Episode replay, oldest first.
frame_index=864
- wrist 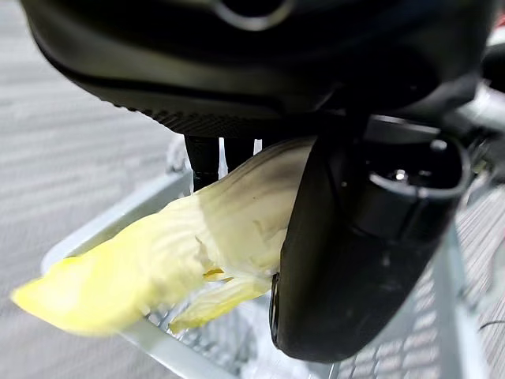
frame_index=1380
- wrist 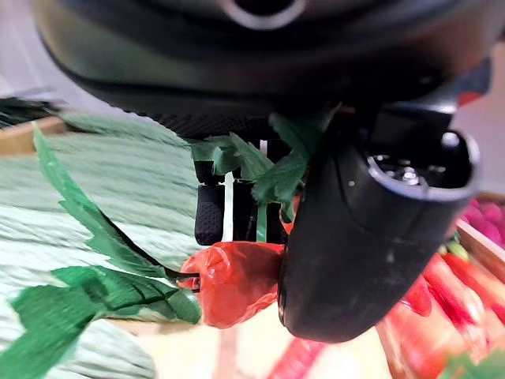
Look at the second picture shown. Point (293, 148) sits 2.6 in from the camera.
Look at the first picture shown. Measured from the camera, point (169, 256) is 4.5 in away.
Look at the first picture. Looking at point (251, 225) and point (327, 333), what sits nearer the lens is point (327, 333).
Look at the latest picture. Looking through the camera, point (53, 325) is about 3.8 in away.
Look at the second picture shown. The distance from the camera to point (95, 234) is 4.4 in.
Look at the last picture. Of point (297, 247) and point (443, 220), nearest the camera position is point (443, 220).
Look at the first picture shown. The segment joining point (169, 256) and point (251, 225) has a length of 1.9 in.
